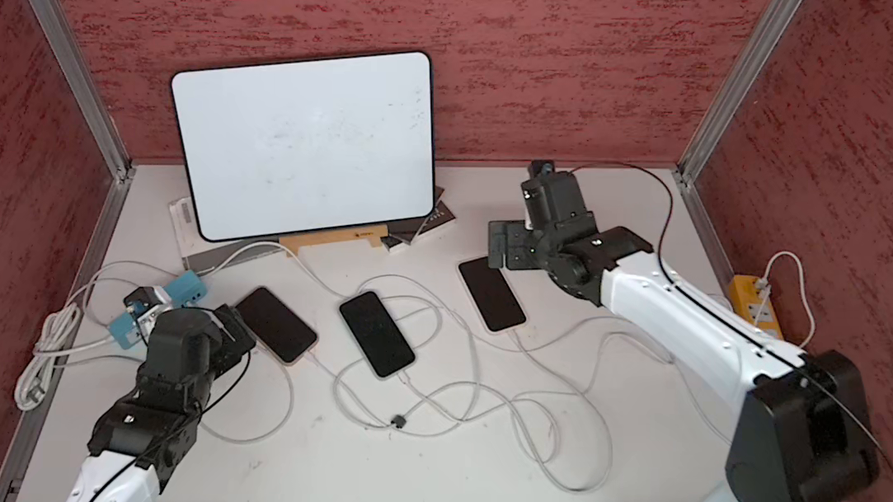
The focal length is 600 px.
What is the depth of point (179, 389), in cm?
60.7
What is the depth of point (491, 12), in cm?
99.9
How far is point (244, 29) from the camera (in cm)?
102.9
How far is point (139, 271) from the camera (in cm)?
105.4
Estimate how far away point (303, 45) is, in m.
1.052
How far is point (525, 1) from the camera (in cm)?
98.3
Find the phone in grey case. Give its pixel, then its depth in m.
(384, 346), 0.974 m
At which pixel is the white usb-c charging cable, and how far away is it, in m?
(289, 382), 0.935 m
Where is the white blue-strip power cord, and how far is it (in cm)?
(63, 321), 99.7 cm
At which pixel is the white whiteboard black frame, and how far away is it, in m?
(289, 145), 0.992 m
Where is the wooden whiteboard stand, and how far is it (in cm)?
(343, 235), 105.4 cm
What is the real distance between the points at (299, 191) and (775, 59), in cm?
84.4
